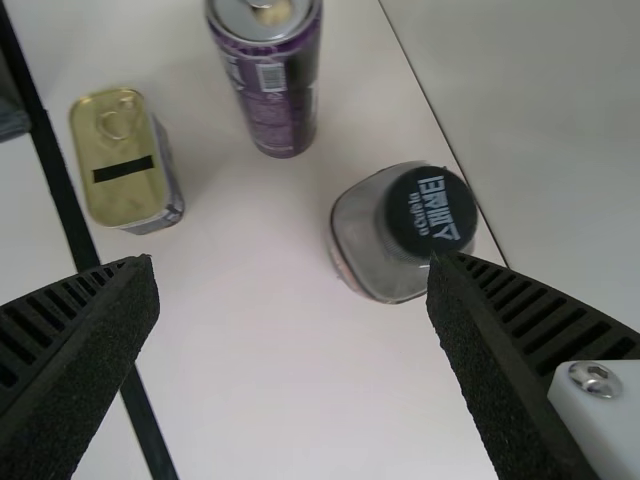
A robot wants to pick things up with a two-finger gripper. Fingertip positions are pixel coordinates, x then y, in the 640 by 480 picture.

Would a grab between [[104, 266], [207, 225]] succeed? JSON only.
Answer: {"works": false, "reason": "slips"}

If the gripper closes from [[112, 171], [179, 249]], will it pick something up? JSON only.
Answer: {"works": false, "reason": "finger_hits_object"}

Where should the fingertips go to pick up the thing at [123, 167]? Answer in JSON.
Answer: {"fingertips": [[101, 231], [189, 167]]}

